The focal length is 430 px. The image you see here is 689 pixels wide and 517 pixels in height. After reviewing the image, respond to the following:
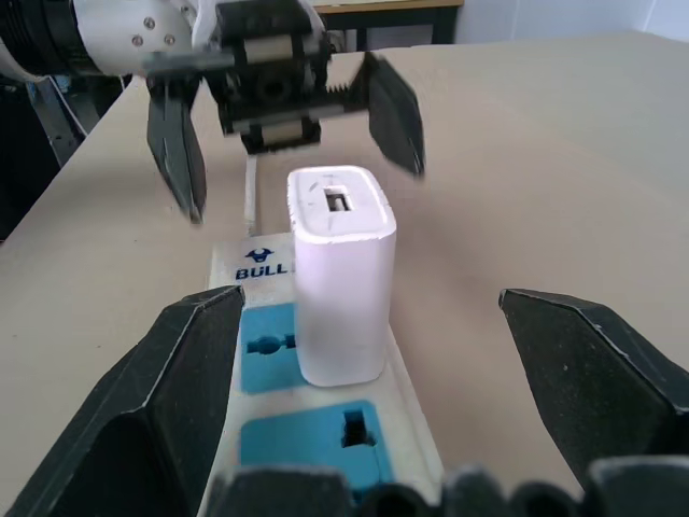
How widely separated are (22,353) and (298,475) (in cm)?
18.1

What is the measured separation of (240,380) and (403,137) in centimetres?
11.0

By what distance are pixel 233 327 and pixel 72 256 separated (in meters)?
0.184

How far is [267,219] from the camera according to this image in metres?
0.253

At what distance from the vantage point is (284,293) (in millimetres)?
146

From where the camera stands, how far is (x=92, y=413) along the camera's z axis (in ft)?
0.188

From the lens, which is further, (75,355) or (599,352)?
(75,355)

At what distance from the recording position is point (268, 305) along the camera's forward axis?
0.464ft

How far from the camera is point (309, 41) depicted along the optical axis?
17.8cm

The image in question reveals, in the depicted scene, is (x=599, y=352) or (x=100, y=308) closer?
(x=599, y=352)

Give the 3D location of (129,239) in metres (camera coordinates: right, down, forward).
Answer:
(-0.121, -0.011, 0.246)

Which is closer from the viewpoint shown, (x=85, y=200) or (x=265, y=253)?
(x=265, y=253)

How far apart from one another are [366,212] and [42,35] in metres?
0.232

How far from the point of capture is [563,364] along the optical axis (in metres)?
0.079

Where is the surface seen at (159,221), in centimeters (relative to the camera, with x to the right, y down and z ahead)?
(-11.0, -2.3, 26.1)

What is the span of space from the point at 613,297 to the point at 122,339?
0.215 meters

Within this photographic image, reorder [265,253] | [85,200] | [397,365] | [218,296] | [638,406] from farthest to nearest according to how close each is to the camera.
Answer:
1. [85,200]
2. [265,253]
3. [397,365]
4. [218,296]
5. [638,406]

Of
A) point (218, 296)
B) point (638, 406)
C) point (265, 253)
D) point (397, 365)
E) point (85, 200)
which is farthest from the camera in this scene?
point (85, 200)

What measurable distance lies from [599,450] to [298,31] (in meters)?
0.175

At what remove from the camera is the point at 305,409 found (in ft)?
0.364

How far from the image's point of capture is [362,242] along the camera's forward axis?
0.305 ft

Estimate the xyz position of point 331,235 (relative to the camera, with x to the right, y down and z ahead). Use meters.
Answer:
(-0.002, -0.005, 0.092)

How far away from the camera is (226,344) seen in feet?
0.307
